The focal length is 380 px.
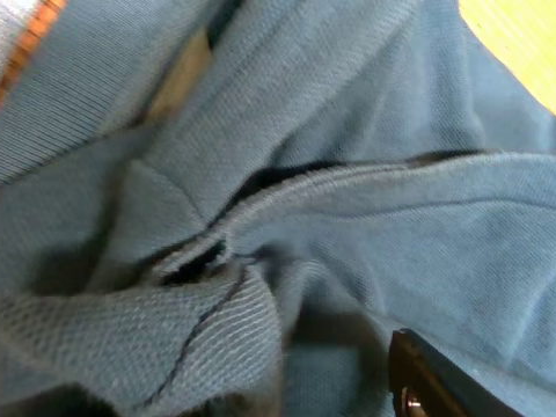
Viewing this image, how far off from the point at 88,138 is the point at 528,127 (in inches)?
6.79

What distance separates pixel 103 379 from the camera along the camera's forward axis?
0.219 feet

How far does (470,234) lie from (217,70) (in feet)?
0.371

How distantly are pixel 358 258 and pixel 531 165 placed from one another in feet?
0.264

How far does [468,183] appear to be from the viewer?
0.137 metres

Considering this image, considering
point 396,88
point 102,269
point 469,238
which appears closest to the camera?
point 102,269

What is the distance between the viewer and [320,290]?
116mm

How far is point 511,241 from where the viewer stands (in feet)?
0.480

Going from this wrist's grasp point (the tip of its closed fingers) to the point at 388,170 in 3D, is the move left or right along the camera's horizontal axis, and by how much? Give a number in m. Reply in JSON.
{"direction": "right", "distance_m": 0.032}

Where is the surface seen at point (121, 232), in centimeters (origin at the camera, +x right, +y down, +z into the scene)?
(-3.8, 0.6, 9.4)

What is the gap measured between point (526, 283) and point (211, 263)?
5.23 inches

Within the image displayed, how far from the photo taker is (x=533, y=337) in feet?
0.524

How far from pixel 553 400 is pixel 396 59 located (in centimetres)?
16.3

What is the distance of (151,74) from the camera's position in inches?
4.32

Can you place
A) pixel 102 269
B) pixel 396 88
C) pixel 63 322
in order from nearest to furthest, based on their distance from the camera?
pixel 63 322 < pixel 102 269 < pixel 396 88

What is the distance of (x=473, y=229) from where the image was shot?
0.471 ft

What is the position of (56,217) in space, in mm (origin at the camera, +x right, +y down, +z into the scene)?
(-58, 2, 102)

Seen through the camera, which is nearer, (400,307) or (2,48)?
(2,48)

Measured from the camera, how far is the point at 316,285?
0.116 metres

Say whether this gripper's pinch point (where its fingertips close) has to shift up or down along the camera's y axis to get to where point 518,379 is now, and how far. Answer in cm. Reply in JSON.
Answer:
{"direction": "down", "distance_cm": 4.0}

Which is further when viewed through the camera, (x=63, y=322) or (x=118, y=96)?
(x=118, y=96)

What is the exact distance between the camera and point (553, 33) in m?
0.179

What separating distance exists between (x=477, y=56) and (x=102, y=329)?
164 mm

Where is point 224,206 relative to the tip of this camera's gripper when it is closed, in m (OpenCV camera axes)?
(-0.019, -0.034, 0.006)

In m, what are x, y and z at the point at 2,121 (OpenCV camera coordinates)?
(-0.072, -0.023, 0.102)

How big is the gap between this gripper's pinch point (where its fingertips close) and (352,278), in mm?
38
